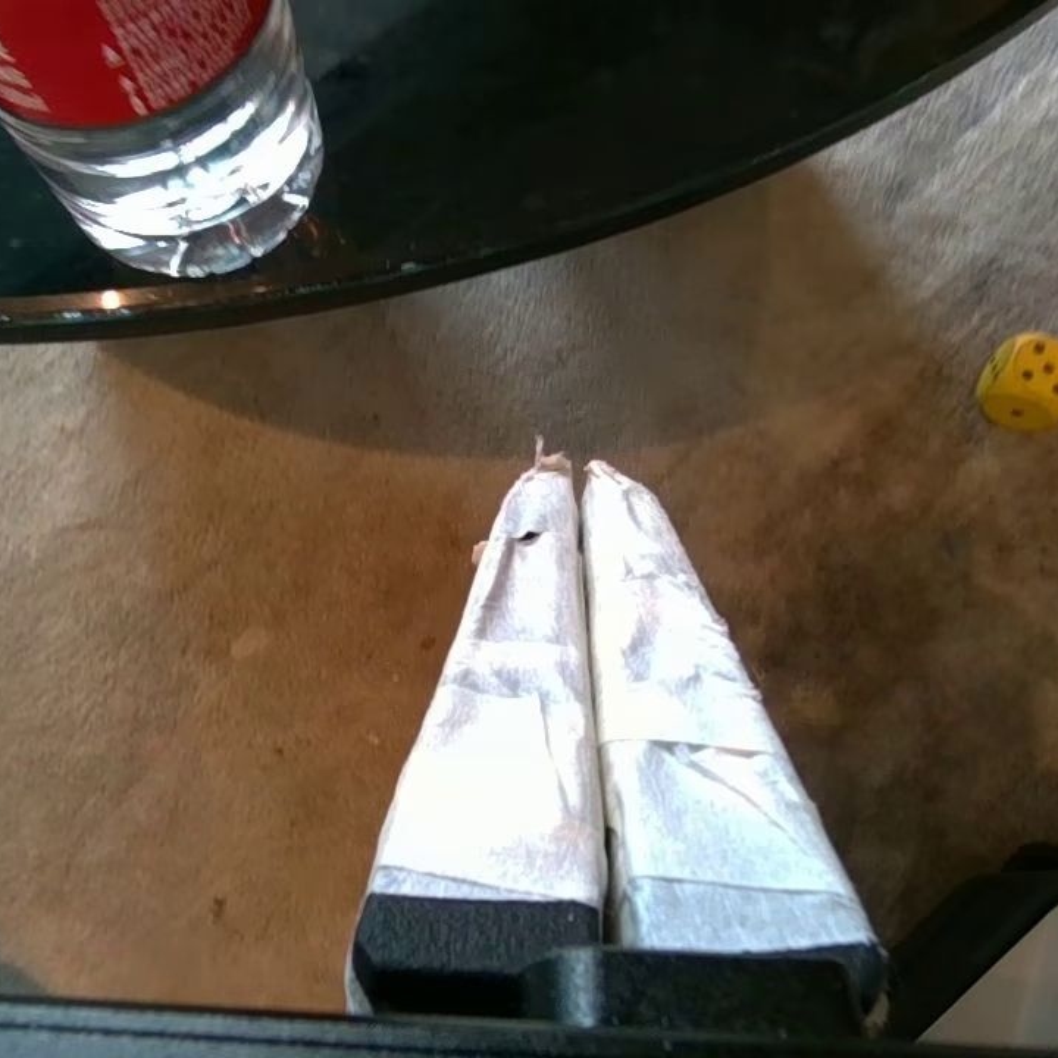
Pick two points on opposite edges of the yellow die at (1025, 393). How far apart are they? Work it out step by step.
True size ≈ 6.9 cm
Opposite edges: (1014, 429), (1046, 333)
Size in the image = √((1046 - 1014)² + (429 - 333)²) = 101 px
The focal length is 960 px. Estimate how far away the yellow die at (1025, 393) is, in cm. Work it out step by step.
Distance = focal length × true size / size in the image = 960 × 6.9 / 101 = 65.6 cm
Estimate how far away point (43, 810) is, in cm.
65.3
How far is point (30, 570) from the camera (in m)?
0.69
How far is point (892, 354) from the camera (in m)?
0.72
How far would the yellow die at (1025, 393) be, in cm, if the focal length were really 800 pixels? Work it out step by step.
Distance = focal length × true size / size in the image = 800 × 6.9 / 101 = 54.7 cm
